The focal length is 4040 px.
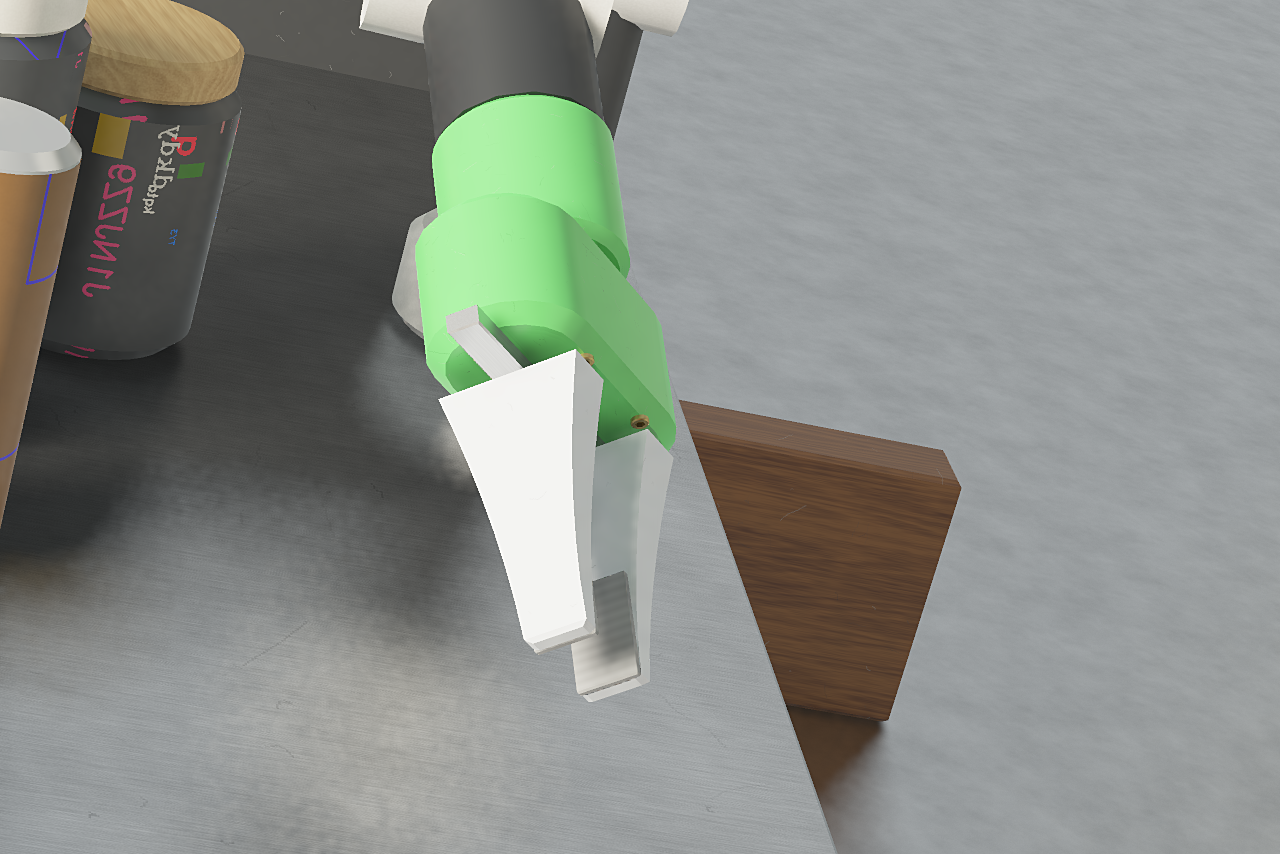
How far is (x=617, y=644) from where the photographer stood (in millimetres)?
1031

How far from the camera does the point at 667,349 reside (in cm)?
398.0

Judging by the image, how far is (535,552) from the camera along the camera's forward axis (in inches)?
39.87

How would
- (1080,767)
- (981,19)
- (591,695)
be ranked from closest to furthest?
1. (591,695)
2. (1080,767)
3. (981,19)

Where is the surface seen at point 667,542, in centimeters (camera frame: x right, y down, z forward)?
(0.9, 3.8, 133.9)

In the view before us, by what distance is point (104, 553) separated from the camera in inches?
48.04

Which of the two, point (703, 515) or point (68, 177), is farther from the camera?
point (703, 515)

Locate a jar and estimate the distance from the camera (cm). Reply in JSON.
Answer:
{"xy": [144, 178], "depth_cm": 132.7}

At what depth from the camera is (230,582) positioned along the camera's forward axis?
4.017 ft

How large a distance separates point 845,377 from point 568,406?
302.3cm

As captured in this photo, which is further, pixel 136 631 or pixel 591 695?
pixel 136 631

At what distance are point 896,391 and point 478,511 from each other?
2735mm

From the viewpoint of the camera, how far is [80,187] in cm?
132.5

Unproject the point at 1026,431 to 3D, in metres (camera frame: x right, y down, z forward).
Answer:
(0.385, 0.004, 4.030)

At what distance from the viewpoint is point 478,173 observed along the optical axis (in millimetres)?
1078

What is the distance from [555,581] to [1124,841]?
2.27 metres

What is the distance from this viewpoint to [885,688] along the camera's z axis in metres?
3.30

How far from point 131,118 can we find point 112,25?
3.9cm
